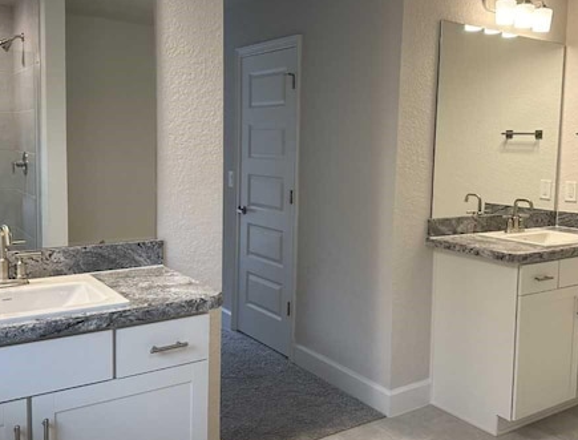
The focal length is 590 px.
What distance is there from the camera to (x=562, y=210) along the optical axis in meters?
3.52

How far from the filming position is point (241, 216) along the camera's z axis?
164 inches

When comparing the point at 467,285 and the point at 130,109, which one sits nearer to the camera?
the point at 130,109

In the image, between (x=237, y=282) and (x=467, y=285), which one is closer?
(x=467, y=285)

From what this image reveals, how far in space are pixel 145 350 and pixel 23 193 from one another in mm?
745

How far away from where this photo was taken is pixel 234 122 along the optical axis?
163 inches

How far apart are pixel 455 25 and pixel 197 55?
1443 millimetres

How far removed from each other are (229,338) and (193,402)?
7.78 ft

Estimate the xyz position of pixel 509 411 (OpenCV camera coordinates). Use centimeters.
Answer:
(102, 88, 272)

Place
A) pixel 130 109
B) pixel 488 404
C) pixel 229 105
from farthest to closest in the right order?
pixel 229 105
pixel 488 404
pixel 130 109

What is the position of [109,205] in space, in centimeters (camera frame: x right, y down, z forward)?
(-65, -6, 220)

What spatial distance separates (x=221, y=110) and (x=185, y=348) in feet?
3.25

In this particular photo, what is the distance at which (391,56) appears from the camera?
9.42ft

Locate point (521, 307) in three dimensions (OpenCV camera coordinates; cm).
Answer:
(106, 40, 266)

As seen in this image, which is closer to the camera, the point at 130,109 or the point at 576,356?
the point at 130,109

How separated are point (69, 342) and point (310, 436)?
1545 mm

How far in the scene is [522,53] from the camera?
10.8 ft

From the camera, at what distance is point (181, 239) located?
234cm

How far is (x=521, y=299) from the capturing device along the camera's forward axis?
265cm

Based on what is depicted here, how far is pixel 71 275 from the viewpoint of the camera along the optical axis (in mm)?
2092

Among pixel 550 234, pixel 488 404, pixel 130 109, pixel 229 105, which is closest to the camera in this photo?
pixel 130 109

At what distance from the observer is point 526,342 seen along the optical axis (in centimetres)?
270

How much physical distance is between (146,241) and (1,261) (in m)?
0.49
